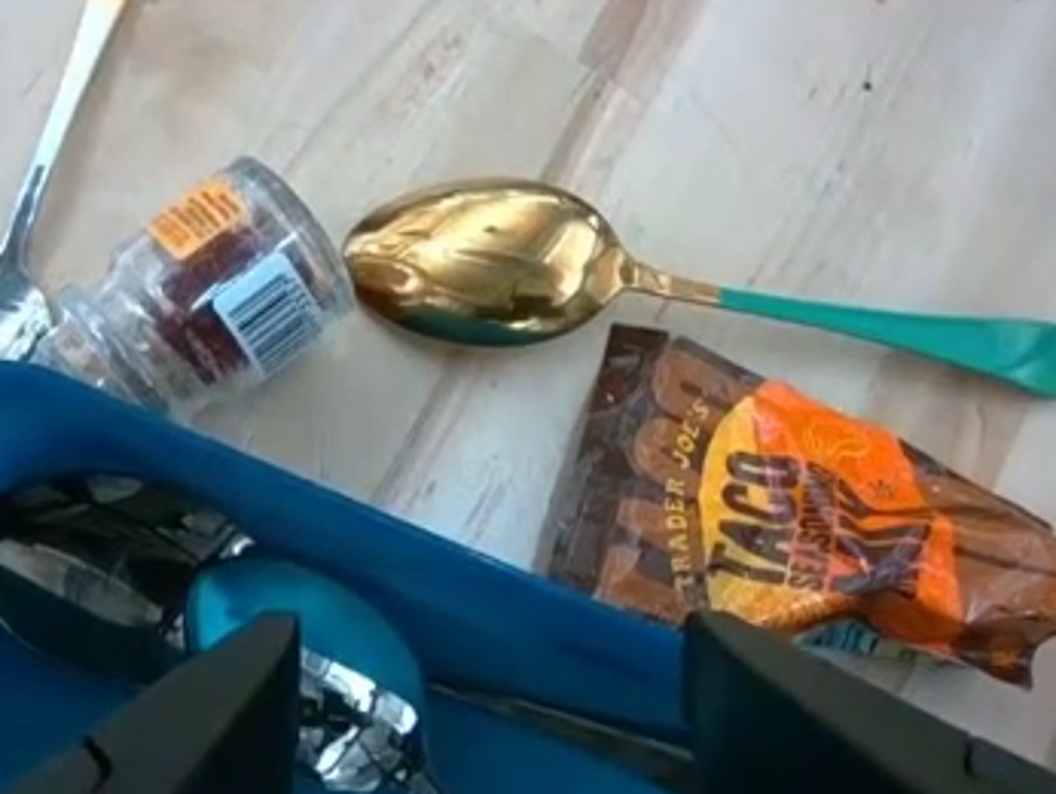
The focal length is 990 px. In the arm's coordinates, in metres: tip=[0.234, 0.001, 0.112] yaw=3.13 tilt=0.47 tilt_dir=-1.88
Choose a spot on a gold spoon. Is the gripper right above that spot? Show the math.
Gold spoon: at (492, 264)
Spot straight below the gripper: (390, 615)
Offset right in the picture: about 0.025 m
Offset up in the picture: about 0.081 m
Picture right, in the arm's axes = (cos(yaw), sin(yaw)) = (cos(3.13), sin(3.13)) = (-1.000, 0.012)
Picture up, in the arm's axes = (-sin(yaw), cos(yaw)) = (-0.012, -1.000)
Move = offset right * picture right + offset up * picture up = 0.025 * (-1.000, 0.012) + 0.081 * (-0.012, -1.000) = (-0.026, -0.081) m
Goal = tip + move = (0.234, 0.001) + (-0.026, -0.081) = (0.208, -0.080) m
Distance to move = sqrt((-0.026)^2 + (-0.081)^2) = 0.085 m
Lined up (within 0.02 m)? 0.085 >= 0.02, so no
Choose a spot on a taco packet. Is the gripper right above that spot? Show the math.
Taco packet: at (816, 514)
Spot straight below the gripper: (390, 615)
Offset right in the picture: about 0.101 m
Offset up in the picture: about 0.022 m
Picture right, in the arm's axes = (cos(yaw), sin(yaw)) = (cos(3.13), sin(3.13)) = (-1.000, 0.012)
Picture up, in the arm's axes = (-sin(yaw), cos(yaw)) = (-0.012, -1.000)
Move = offset right * picture right + offset up * picture up = 0.101 * (-1.000, 0.012) + 0.022 * (-0.012, -1.000) = (-0.101, -0.021) m
Goal = tip + move = (0.234, 0.001) + (-0.101, -0.021) = (0.133, -0.020) m
Distance to move = sqrt((-0.101)^2 + (-0.021)^2) = 0.103 m
Lined up (within 0.02 m)? 0.103 >= 0.02, so no
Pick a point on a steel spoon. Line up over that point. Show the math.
Steel spoon: at (114, 578)
Spot straight below the gripper: (390, 615)
Offset right in the picture: about -0.055 m
Offset up in the picture: about 0.008 m
Picture right, in the arm's axes = (cos(yaw), sin(yaw)) = (cos(3.13), sin(3.13)) = (-1.000, 0.012)
Picture up, in the arm's axes = (-sin(yaw), cos(yaw)) = (-0.012, -1.000)
Move = offset right * picture right + offset up * picture up = -0.055 * (-1.000, 0.012) + 0.008 * (-0.012, -1.000) = (0.055, -0.009) m
Goal = tip + move = (0.234, 0.001) + (0.055, -0.009) = (0.289, -0.008) m
Distance to move = sqrt(0.055^2 + (-0.009)^2) = 0.056 m
Lined up before the move (within 0.02 m)? 0.056 >= 0.02, so no
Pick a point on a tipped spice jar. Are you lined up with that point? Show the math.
Tipped spice jar: at (202, 267)
Spot straight below the gripper: (390, 615)
Offset right in the picture: about -0.040 m
Offset up in the picture: about 0.070 m
Picture right, in the arm's axes = (cos(yaw), sin(yaw)) = (cos(3.13), sin(3.13)) = (-1.000, 0.012)
Picture up, in the arm's axes = (-sin(yaw), cos(yaw)) = (-0.012, -1.000)
Move = offset right * picture right + offset up * picture up = -0.040 * (-1.000, 0.012) + 0.070 * (-0.012, -1.000) = (0.039, -0.070) m
Goal = tip + move = (0.234, 0.001) + (0.039, -0.070) = (0.273, -0.069) m
Distance to move = sqrt(0.039^2 + (-0.070)^2) = 0.080 m
Lined up (within 0.02 m)? 0.080 >= 0.02, so no
